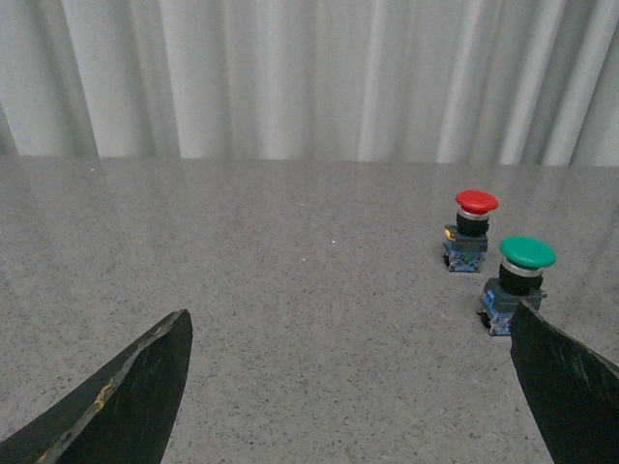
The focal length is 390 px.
I want to know how far the red button located at x=476, y=202 is from the camera. (Unit: centimetres)

35.1

Which side of the fingers is the green button located at x=529, y=253 on, and how far over, in centimetres? Positive means left.

-15.1

Lateral offset, tool tip to the red button located at x=476, y=202, in centimetres? Positive means left.

-14.4

Would moving the gripper 7cm in its pointing direction leave it still before the green button located at x=529, y=253? Return a boolean.

True

